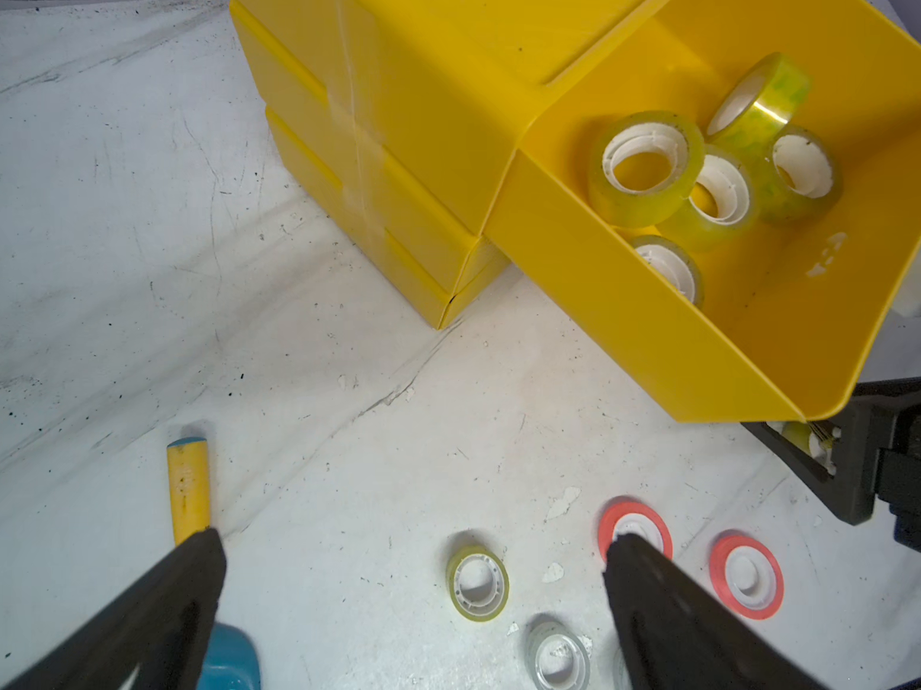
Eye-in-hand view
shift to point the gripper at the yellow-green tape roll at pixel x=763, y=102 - Right: 16 cm, up: 9 cm
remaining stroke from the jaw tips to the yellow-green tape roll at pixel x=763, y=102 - 15 cm
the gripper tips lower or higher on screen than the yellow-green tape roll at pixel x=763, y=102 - Lower
